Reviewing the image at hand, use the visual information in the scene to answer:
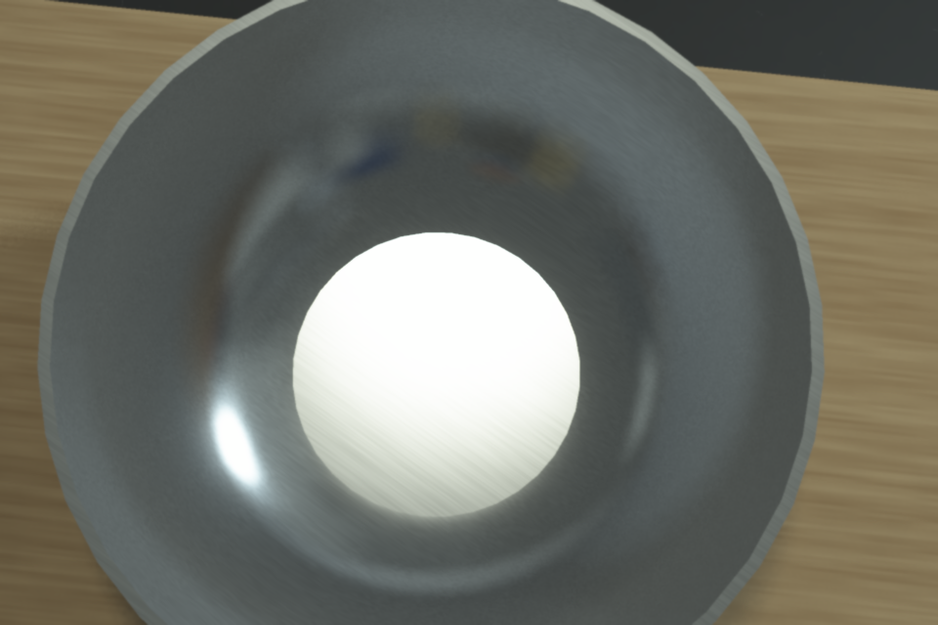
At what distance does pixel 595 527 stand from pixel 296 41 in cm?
15.0

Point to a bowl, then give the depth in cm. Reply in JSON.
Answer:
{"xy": [431, 326], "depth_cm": 44.3}

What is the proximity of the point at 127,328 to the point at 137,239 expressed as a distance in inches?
0.91

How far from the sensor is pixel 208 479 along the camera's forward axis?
420mm

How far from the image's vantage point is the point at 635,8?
138.2cm

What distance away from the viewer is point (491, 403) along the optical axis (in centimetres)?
43.9

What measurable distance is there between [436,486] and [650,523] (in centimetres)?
6.0

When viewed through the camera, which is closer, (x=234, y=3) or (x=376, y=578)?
(x=376, y=578)

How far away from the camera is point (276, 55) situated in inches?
16.31

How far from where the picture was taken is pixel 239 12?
4.536 feet

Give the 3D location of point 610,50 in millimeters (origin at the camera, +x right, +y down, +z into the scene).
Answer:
(36, -67, 409)

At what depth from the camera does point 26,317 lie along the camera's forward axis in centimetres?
44.8

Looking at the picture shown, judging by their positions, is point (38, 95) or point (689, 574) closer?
point (689, 574)

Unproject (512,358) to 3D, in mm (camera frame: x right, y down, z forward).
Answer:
(12, 13, 441)

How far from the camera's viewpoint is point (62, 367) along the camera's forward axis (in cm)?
38.9

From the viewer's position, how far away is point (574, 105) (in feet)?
1.40

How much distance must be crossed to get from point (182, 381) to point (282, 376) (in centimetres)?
2.9
